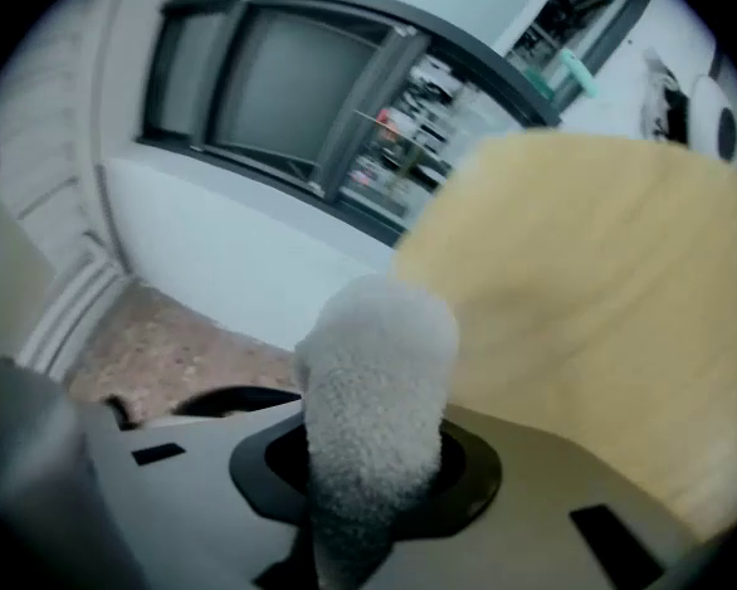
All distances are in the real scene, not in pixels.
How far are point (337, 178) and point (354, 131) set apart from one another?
21.5 centimetres

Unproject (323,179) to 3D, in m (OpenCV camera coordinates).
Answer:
(-0.206, -0.540, 0.800)

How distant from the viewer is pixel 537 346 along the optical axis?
0.347 feet

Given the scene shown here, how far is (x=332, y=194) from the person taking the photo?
848 mm

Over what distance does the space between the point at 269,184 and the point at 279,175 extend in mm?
65

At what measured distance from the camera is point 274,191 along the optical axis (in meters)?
0.808

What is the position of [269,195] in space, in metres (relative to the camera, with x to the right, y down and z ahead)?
(-0.456, -0.465, 0.771)

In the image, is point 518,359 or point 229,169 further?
point 229,169

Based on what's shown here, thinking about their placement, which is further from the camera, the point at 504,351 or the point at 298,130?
the point at 298,130

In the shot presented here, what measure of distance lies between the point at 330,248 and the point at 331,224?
0.165m

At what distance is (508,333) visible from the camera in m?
0.134

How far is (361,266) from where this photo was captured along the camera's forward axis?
784mm

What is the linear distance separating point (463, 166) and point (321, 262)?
61.5 cm

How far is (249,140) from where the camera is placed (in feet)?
2.692

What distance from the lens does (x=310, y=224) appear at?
76.7 centimetres

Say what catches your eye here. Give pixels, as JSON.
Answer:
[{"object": "cloth", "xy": [377, 355]}]

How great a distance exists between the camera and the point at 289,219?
0.733m
